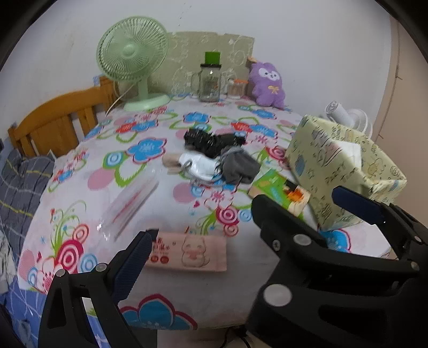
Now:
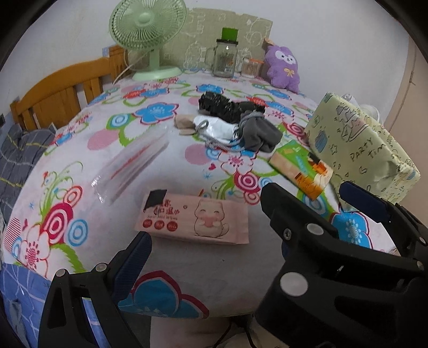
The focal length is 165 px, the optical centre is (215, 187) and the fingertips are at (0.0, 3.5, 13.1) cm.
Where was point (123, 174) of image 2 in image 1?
[122, 217]
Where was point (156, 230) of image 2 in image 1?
[152, 263]
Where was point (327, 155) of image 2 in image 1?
[305, 179]
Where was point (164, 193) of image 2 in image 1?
[157, 232]
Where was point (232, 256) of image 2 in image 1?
[214, 281]
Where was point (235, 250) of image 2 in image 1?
[217, 276]
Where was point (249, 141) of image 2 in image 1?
[228, 177]
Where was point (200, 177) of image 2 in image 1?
[187, 215]
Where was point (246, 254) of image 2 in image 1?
[226, 279]
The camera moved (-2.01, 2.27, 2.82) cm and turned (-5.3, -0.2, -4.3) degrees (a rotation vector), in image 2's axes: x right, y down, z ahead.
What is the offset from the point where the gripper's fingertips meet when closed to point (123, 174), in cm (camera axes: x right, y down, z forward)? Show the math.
In image 1: (122, 217)
Lens distortion: too large to triangulate
Depth by eye ≈ 13.5 cm
Right of the camera ≈ -8.5 cm
Down from the camera ≈ -1.2 cm
Offset = (right, down, depth) - fingertips = (-8.5, -1.2, 13.5) - (0.0, 3.5, 13.1) = (-8.5, -4.7, 0.4) cm
Would the fingertips close on that exact spot? no
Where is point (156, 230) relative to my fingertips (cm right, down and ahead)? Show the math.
In image 1: (152, 263)
Lens distortion: too large to triangulate
Depth by eye ≈ 11.8 cm
Right of the camera ≈ -4.6 cm
Down from the camera ≈ 3.3 cm
Offset = (right, down, depth) - fingertips = (-4.6, 3.3, 11.8) - (0.0, 3.5, 13.1) = (-4.6, -0.2, -1.3) cm
Would the fingertips close on that exact spot? maybe
